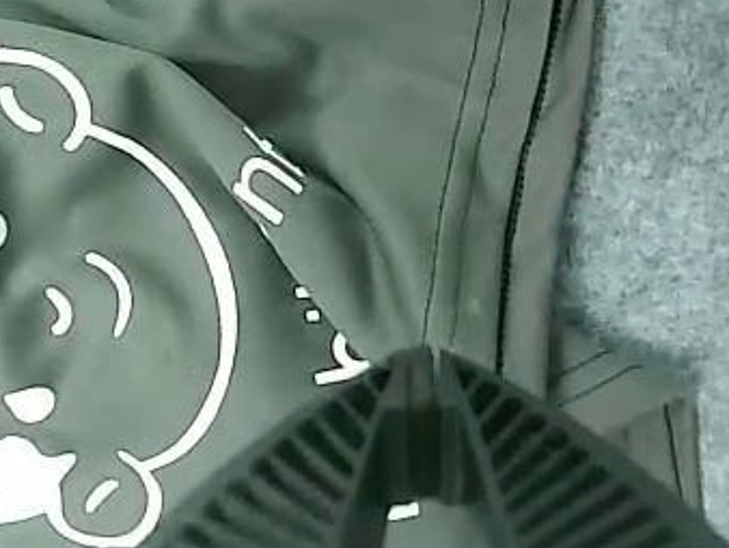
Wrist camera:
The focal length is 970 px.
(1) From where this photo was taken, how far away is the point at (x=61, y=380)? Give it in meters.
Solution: I'd estimate 0.24 meters.
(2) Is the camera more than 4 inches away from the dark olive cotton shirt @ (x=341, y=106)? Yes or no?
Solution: Yes
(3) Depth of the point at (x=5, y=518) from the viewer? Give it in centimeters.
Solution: Approximately 25 centimeters.
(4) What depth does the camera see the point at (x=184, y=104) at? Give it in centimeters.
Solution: That's 23 centimeters.
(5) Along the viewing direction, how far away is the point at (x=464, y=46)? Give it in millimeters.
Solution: I'd estimate 237 millimeters.
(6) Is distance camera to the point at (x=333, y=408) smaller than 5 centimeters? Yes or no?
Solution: No
